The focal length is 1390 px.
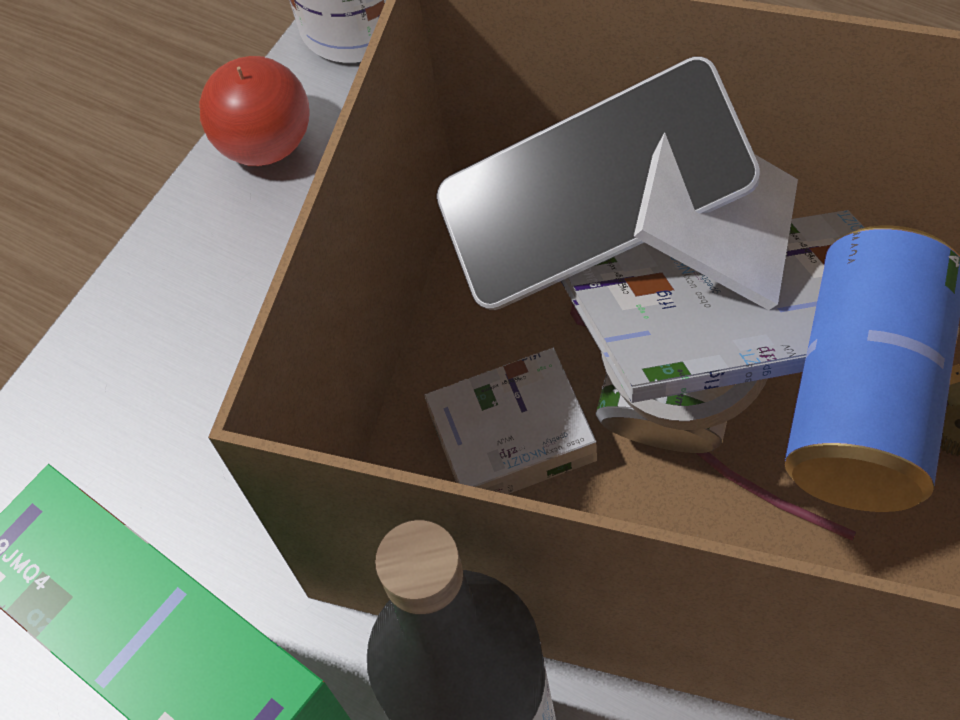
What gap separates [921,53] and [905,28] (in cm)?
1.8

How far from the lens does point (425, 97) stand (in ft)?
2.727

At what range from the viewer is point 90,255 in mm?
2069

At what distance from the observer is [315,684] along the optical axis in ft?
1.905

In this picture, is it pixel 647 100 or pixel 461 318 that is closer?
pixel 647 100

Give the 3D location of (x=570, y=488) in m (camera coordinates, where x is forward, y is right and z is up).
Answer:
(0.834, 0.054, -0.077)

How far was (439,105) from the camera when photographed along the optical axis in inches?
33.99

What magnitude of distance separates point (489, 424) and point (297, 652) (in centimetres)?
17.3

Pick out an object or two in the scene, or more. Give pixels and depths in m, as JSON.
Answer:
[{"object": "can", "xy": [877, 370], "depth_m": 0.620}, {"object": "box", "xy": [512, 425], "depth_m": 0.826}]

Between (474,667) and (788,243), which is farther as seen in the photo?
(788,243)

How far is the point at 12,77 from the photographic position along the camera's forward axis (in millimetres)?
2254

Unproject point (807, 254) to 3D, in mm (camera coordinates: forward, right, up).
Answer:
(744, 175, 56)

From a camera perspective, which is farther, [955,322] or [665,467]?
[665,467]

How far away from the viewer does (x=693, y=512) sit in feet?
2.686

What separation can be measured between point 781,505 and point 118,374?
16.85 inches

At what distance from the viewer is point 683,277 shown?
72.8 centimetres

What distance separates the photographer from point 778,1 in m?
2.174

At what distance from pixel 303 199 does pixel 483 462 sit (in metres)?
0.254
